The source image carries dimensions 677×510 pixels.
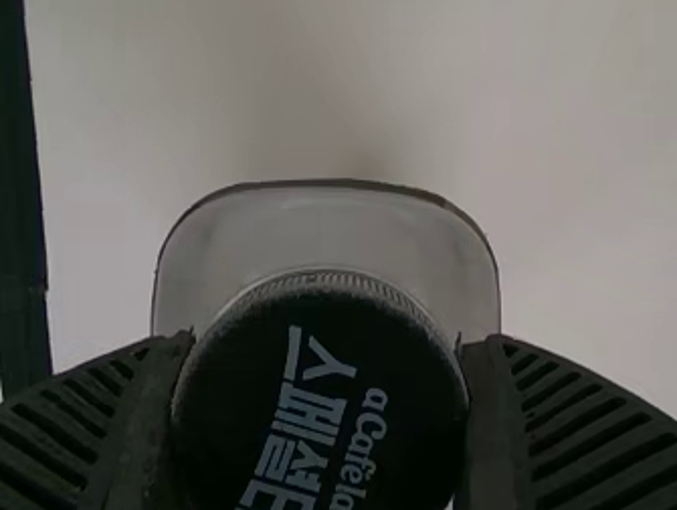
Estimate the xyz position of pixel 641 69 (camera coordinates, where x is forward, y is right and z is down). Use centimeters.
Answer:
(28.2, 10.9, -6.6)

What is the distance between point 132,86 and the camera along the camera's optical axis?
0.284 m

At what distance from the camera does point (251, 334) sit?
9.9cm

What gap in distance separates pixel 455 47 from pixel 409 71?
19 mm

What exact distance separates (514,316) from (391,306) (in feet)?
0.638

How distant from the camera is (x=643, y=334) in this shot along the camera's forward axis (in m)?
0.284

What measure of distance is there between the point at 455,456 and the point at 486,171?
0.195 meters

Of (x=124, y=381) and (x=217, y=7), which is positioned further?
(x=217, y=7)

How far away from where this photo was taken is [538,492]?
8.2 cm

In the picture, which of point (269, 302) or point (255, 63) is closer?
point (269, 302)

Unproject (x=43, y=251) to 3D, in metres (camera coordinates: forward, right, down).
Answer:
(0.285, -0.103, -0.001)

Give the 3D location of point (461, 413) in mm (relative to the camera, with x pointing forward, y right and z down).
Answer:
(99, 16, 20)

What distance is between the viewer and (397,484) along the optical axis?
0.101m

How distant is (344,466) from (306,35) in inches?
8.25

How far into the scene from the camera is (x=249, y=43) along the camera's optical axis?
0.283 metres

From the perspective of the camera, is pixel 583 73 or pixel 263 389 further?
pixel 583 73

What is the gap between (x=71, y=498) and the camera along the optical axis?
84mm

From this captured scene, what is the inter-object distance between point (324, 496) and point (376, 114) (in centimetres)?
19.9

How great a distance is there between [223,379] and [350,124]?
194 millimetres

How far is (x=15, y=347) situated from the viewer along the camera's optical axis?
286mm

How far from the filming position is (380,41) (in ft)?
0.927
